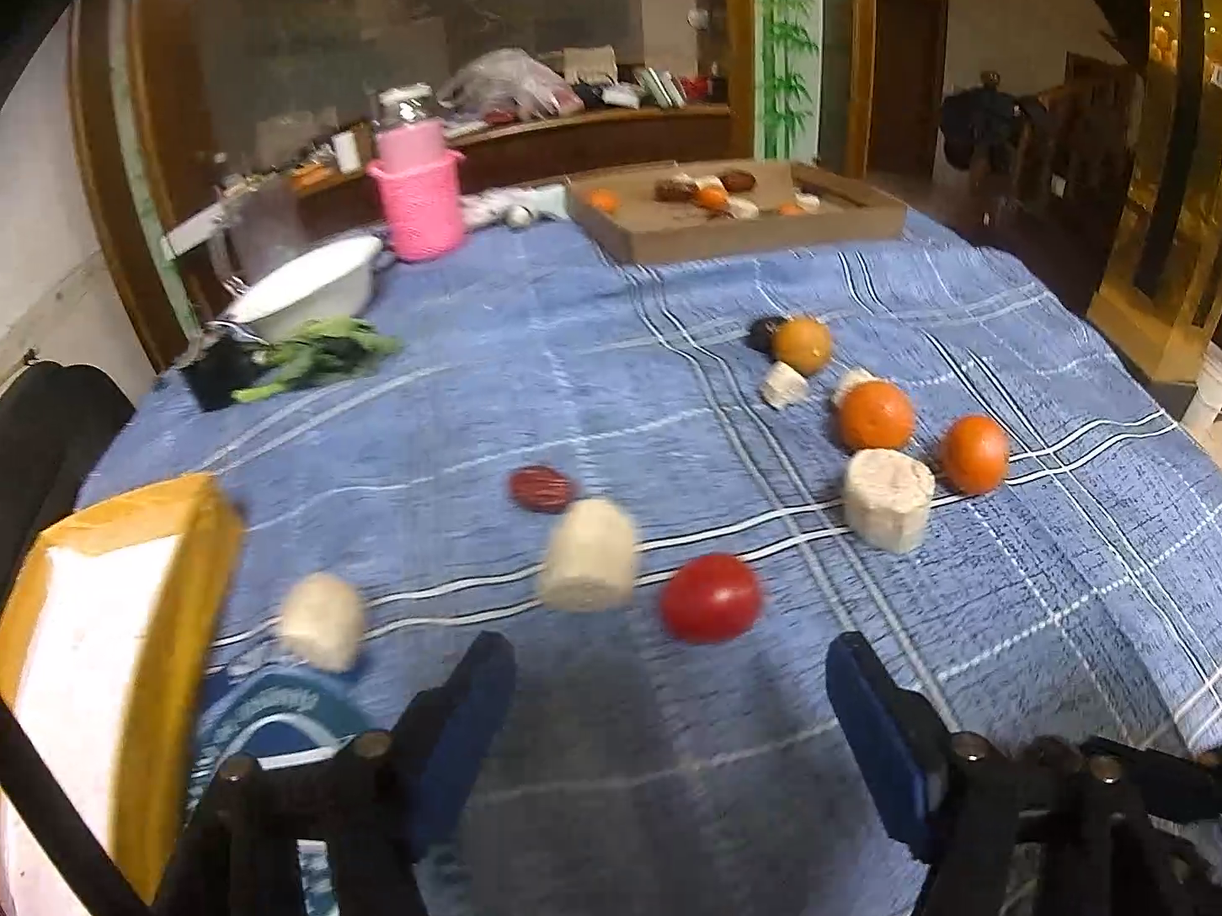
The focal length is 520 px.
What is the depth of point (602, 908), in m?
0.111
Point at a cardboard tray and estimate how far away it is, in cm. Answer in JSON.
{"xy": [741, 229], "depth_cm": 37.6}
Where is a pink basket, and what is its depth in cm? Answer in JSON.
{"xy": [417, 197], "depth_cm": 38.9}
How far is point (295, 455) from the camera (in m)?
0.244
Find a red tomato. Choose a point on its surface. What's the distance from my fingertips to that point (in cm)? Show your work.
Where the fingertips would meet: pixel (667, 637), depth ≈ 13.1 cm
Red tomato: pixel (712, 596), depth ≈ 15.9 cm
Ahead = object depth - fingertip depth = 15.9 - 13.1 = 2.8 cm
Right of the fingertips ≈ 1.4 cm
Down from the fingertips ≈ -0.6 cm
Straight-line distance = sqrt(ahead^2 + right^2 + down^2) = sqrt(2.8^2 + 1.4^2 + (-0.6)^2) = 3.2 cm
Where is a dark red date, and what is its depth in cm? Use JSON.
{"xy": [542, 489], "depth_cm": 20.7}
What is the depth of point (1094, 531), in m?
0.190
